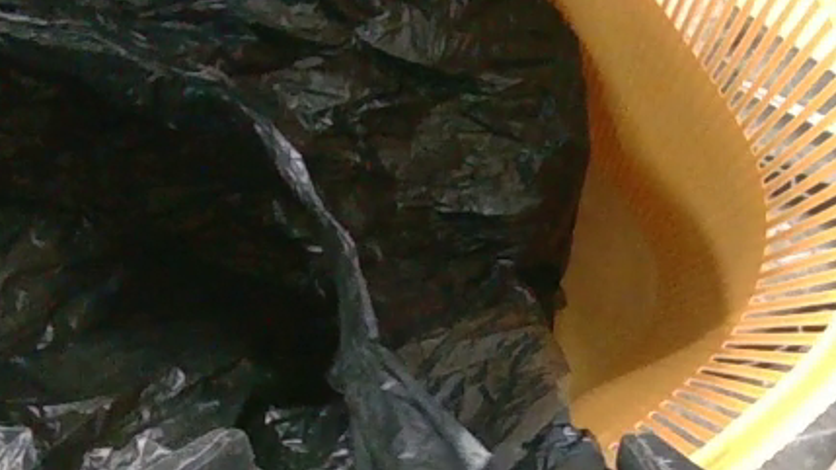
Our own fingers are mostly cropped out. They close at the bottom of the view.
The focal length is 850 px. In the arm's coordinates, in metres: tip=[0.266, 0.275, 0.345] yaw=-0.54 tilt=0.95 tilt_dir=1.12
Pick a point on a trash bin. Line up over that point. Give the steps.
Trash bin: at (762, 174)
Going straight down, the gripper lands at: (432, 451)
Gap right in the picture ≈ 0.086 m
Gap up in the picture ≈ 0.083 m
Picture right, in the arm's axes = (cos(yaw), sin(yaw)) = (cos(-0.54), sin(-0.54)) = (0.858, -0.514)
Picture up, in the arm's axes = (-sin(yaw), cos(yaw)) = (0.514, 0.858)
Move = gap right · picture right + gap up · picture up = 0.086 · (0.858, -0.514) + 0.083 · (0.514, 0.858) = (0.116, 0.027) m
Goal = tip + move = (0.266, 0.275) + (0.116, 0.027) = (0.382, 0.302) m
Length of the move = √(0.116² + 0.027²) = 0.119 m
Lined up to begin with (within 0.02 m)? 0.119 ≥ 0.02, so no
